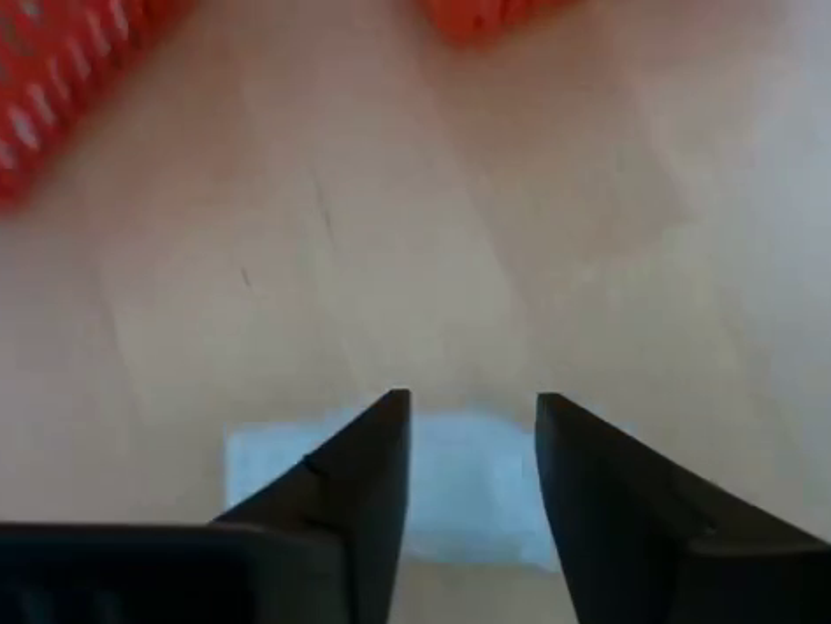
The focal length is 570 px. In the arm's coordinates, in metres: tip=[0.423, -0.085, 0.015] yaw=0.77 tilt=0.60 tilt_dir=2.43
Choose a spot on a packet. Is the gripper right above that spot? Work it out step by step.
Packet: at (466, 493)
Going straight down, the gripper lands at: (464, 428)
Gap right in the picture ≈ 0.000 m
Gap up in the picture ≈ -0.014 m
Picture right, in the arm's axes = (cos(yaw), sin(yaw)) = (cos(0.77), sin(0.77)) = (0.718, 0.696)
Picture up, in the arm's axes = (-sin(yaw), cos(yaw)) = (-0.696, 0.718)
Move = gap right × picture right + gap up × picture up = 0.000 × (0.718, 0.696) + (-0.014) × (-0.696, 0.718) = (0.010, -0.010) m
Target = tip + move = (0.423, -0.085) + (0.010, -0.010) = (0.433, -0.095) m
Length of the move = √(0.010² + (-0.010)²) = 0.014 m
Lined up (within 0.02 m)? 0.014 < 0.02, so yes
